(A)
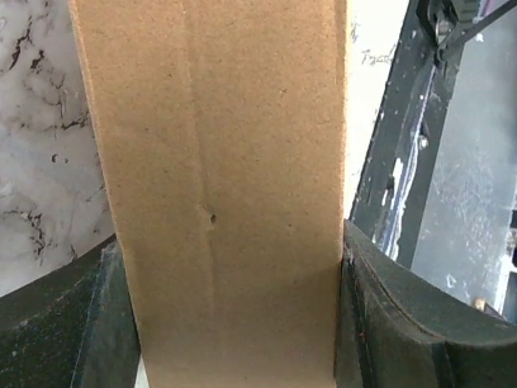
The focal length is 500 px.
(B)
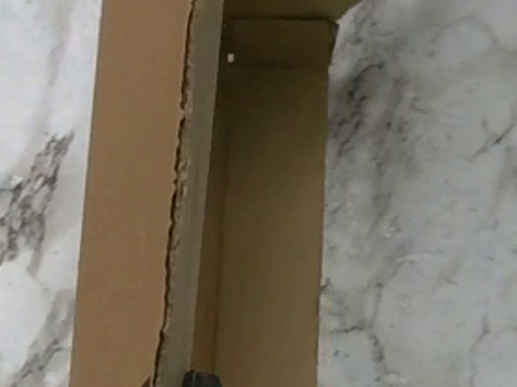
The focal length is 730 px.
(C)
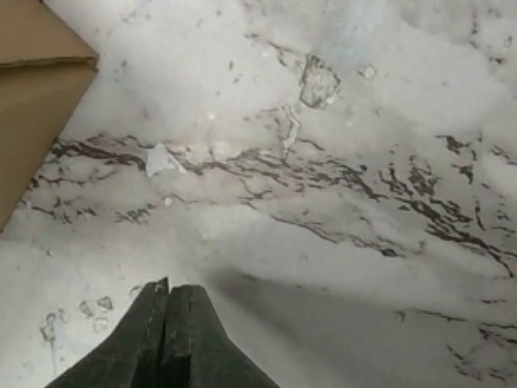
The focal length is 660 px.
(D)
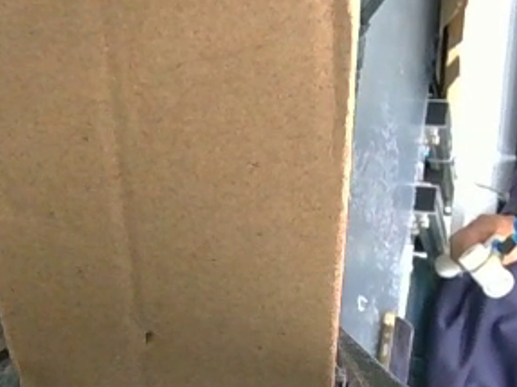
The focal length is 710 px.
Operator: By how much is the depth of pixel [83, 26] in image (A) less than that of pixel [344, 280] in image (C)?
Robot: 5.6 centimetres
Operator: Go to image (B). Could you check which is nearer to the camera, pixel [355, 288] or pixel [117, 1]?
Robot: pixel [117, 1]
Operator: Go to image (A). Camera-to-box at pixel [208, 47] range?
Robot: 9.2 centimetres
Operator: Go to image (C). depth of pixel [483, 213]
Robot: 13.3 centimetres
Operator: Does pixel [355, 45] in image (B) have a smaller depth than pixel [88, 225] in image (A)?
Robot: no
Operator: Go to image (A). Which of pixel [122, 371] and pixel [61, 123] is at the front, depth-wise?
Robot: pixel [122, 371]
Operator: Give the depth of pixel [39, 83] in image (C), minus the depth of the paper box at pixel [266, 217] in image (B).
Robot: -18.5 centimetres
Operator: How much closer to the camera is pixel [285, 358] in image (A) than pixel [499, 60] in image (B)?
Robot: 22.2 centimetres
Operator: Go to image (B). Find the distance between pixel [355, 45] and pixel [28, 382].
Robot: 22.5 centimetres
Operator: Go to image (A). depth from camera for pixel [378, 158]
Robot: 36.2 centimetres
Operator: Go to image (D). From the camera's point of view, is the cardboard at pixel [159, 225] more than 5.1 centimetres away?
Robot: yes
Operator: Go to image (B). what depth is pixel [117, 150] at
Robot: 21.6 centimetres
